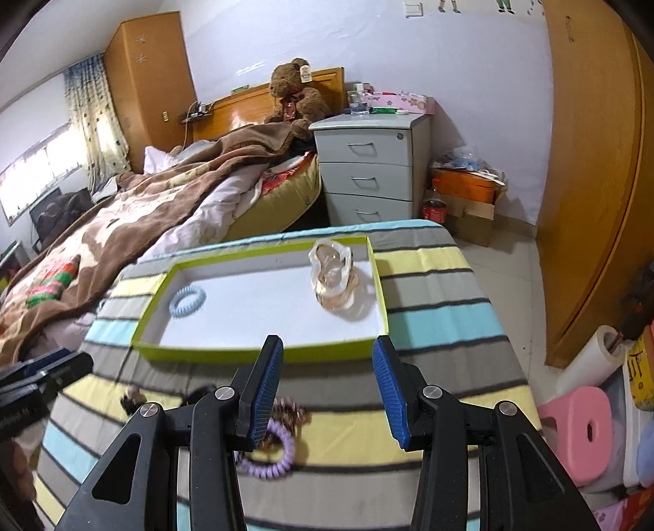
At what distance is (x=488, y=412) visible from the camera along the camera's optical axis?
0.065 meters

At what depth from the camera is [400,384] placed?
7.9cm

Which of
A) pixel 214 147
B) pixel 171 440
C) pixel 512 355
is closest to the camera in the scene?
pixel 171 440

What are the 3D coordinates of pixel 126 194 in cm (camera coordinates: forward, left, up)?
(126.7, 127.5, 47.0)

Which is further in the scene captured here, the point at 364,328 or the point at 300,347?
the point at 364,328

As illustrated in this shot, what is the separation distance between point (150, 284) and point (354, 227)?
349 millimetres

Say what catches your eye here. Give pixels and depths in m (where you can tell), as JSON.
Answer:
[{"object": "wooden wardrobe", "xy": [596, 162]}, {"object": "blue coil hair tie", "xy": [188, 300]}, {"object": "green-rimmed white tray", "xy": [226, 353], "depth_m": 0.213}, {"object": "purple coil tie", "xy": [271, 453]}, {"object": "pink bead", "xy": [132, 398], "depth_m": 0.188}, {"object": "paper roll", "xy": [596, 358]}]

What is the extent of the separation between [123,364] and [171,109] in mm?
2242

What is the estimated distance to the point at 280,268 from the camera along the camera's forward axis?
0.338 metres

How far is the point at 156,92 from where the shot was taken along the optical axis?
144.3cm

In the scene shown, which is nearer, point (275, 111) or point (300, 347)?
point (300, 347)

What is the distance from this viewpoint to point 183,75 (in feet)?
5.124

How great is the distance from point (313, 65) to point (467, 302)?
1533 mm

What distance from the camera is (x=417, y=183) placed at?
37.98 inches

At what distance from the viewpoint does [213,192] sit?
76.9 centimetres

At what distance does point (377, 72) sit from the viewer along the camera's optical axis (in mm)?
1056

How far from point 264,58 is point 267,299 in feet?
5.771

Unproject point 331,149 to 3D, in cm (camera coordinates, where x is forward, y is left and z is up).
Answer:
(95.6, -1.8, 45.7)
